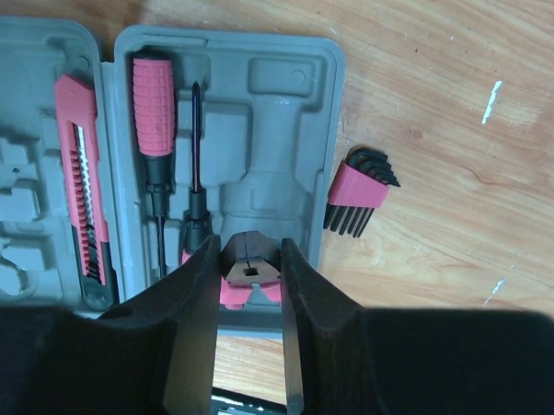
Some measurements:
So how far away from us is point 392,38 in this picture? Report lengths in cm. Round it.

20cm

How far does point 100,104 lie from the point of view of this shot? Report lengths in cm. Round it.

19cm

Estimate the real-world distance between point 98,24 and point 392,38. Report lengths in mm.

168mm

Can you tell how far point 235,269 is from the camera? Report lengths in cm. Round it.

13cm

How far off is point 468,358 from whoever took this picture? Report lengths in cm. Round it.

3cm

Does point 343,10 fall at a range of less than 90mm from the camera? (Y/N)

N

